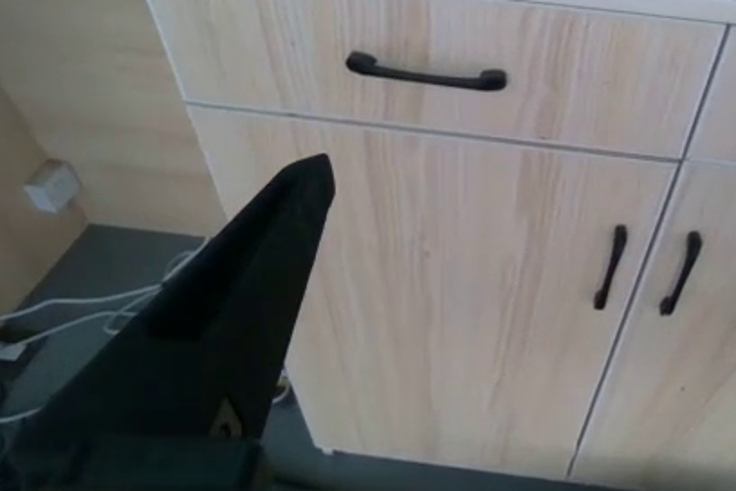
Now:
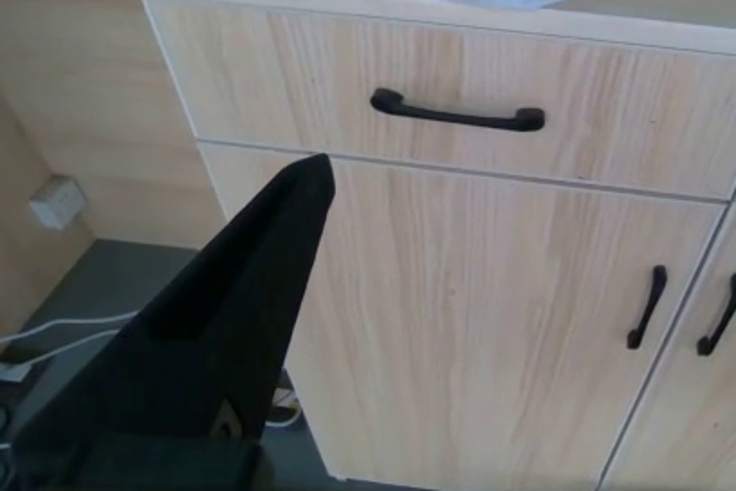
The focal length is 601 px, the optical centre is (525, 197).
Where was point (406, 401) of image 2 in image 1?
[388, 367]
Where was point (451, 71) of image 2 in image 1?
[420, 34]
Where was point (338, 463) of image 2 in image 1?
[324, 434]
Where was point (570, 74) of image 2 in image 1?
[529, 37]
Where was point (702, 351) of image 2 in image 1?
[664, 310]
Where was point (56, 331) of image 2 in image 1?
[50, 310]
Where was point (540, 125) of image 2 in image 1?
[502, 85]
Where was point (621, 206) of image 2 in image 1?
[581, 166]
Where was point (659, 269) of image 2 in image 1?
[620, 229]
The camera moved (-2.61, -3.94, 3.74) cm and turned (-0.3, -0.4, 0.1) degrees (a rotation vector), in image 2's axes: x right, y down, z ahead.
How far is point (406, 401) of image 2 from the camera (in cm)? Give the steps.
Match in image 1: (388, 367)
Lens distortion: small
With the camera's turn undone = (388, 367) rotated by (0.3, 0.4, -0.1) degrees = (393, 364)
Shift in y = 364 − 401 = -37 px
Pixels from centre = 364 − 197 = 167 px
Depth = (focal length × move down − pixels from centre × move ahead) ÷ shift = (601 × (-3.94) − 167 × 3.74) ÷ (-37) = (-2367.94 − 624.58) ÷ (-37) = -2992.52 ÷ (-37) = 80.9 cm
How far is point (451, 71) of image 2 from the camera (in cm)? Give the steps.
Match in image 1: (420, 34)
Lens distortion: small
With the camera's turn undone = (420, 34) rotated by (0.3, 0.4, -0.1) degrees = (424, 31)
Shift in y = 31 − 71 = -40 px
Pixels from centre = 31 − 197 = -166 px
Depth = (focal length × move down − pixels from centre × move ahead) ÷ shift = (601 × (-3.94) − (-166) × 3.74) ÷ (-40) = (-2367.94 − (-620.84)) ÷ (-40) = -1747.1 ÷ (-40) = 43.7 cm
